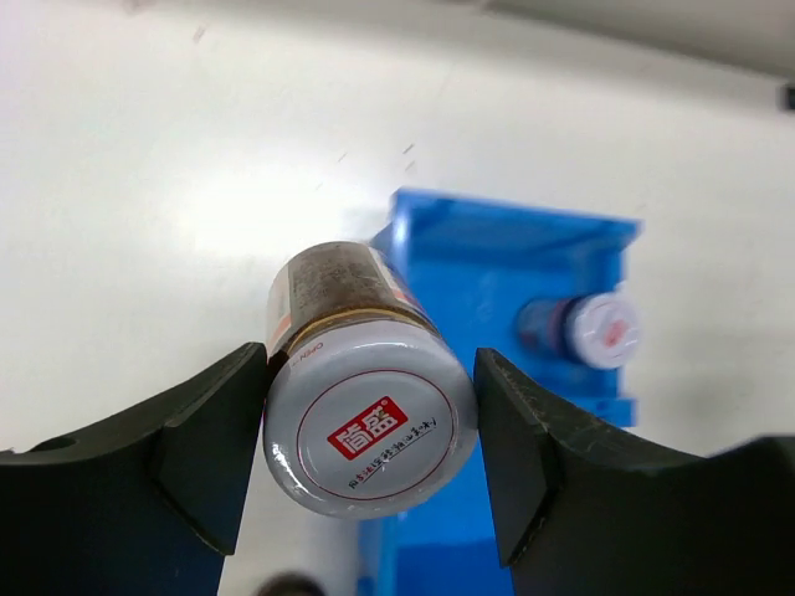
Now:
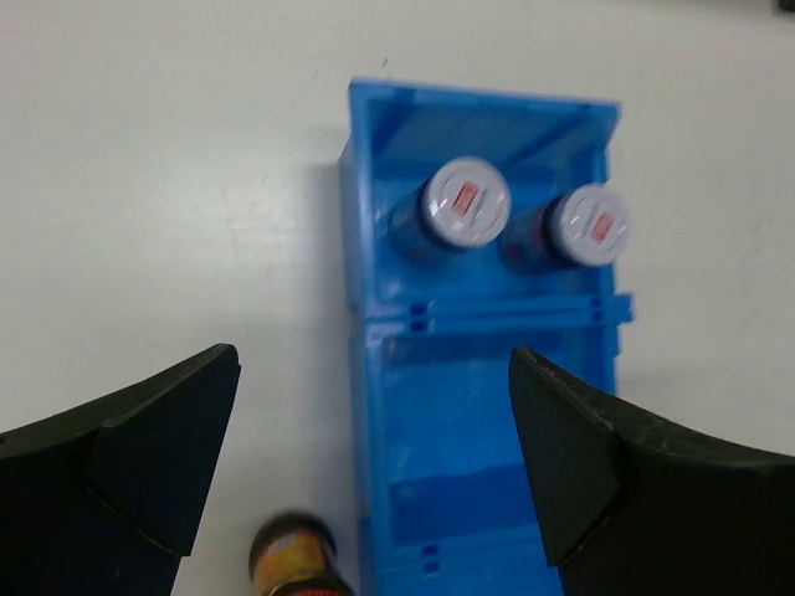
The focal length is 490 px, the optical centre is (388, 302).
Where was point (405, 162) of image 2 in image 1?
[433, 244]
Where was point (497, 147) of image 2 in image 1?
[521, 242]
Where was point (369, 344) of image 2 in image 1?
hidden
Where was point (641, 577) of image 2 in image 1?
on the gripper
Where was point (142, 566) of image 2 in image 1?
on the gripper
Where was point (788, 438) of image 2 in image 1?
hidden
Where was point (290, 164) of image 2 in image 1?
[324, 240]
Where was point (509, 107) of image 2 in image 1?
[539, 220]
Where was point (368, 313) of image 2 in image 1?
hidden
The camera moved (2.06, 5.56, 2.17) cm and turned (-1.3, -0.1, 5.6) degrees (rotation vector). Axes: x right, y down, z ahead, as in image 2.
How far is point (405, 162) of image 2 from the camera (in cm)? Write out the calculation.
In image 1: (433, 244)
Lens distortion: small
With the camera's turn undone = (433, 244) rotated by (1.3, 0.1, -5.6) degrees = (428, 229)
Disparity in y = 229 − 162 = 67 px
Pixels from centre = 229 − 302 = -73 px
Depth = (focal length × move down − pixels from centre × move ahead) / disparity = (490 × 5.56 − (-73) × 2.17) / 67 = (2724.4 − (-158.41)) / 67 = 2882.81 / 67 = 43.0 cm
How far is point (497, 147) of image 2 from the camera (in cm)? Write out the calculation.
In image 1: (521, 242)
Lens distortion: small
With the camera's turn undone = (521, 242) rotated by (1.3, 0.1, -5.6) degrees = (515, 218)
Disparity in y = 218 − 147 = 71 px
Pixels from centre = 218 − 302 = -84 px
Depth = (focal length × move down − pixels from centre × move ahead) / disparity = (490 × 5.56 − (-84) × 2.17) / 71 = (2724.4 − (-182.28)) / 71 = 2906.68 / 71 = 40.9 cm
